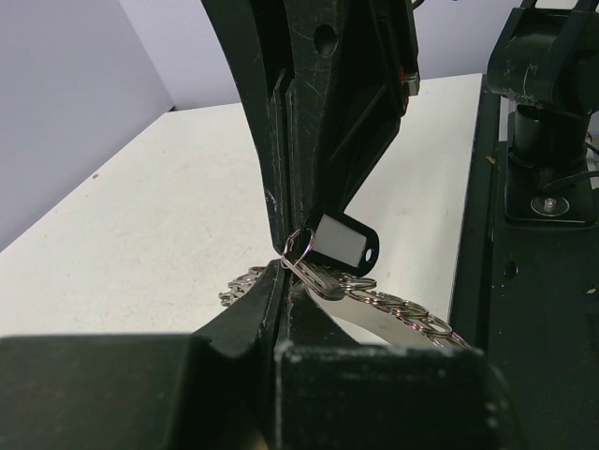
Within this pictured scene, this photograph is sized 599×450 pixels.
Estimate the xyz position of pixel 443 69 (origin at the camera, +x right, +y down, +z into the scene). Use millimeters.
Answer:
(255, -279, 641)

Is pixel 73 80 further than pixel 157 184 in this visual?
Yes

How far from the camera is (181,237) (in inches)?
19.15

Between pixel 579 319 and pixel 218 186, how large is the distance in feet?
1.491

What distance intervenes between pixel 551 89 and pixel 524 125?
2.52 inches

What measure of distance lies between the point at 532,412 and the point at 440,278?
120mm

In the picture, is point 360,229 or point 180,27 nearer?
point 360,229

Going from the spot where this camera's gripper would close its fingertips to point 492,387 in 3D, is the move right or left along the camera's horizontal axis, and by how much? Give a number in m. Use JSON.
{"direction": "right", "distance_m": 0.022}

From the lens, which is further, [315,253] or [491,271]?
[491,271]

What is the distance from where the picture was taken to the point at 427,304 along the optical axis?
1.017 ft

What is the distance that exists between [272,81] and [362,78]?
0.114 feet

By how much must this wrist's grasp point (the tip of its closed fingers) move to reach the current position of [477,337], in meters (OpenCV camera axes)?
(0.143, 0.066, 0.130)

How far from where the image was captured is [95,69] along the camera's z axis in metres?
0.746

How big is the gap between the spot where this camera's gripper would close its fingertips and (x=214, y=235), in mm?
332

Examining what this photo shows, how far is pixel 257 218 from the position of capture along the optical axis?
466mm

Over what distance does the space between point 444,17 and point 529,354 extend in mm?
545

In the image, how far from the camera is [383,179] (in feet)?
1.477

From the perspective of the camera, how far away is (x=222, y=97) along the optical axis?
0.868 metres

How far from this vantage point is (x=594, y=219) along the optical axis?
316 mm

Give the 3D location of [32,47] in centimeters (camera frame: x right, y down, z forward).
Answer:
(-46.8, -32.0, 64.2)

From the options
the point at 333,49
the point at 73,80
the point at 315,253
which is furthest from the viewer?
the point at 73,80

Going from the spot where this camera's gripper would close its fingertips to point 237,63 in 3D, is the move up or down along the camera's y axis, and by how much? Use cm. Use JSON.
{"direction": "up", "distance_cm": 7.9}

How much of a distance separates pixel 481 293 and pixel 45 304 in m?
0.506

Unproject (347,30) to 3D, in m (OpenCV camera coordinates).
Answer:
(0.017, -0.066, 0.122)

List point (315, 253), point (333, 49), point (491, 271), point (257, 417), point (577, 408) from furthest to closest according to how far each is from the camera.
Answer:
point (491, 271)
point (577, 408)
point (315, 253)
point (333, 49)
point (257, 417)

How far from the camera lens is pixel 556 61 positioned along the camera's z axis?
28.2 centimetres

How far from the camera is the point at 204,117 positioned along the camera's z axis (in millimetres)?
784
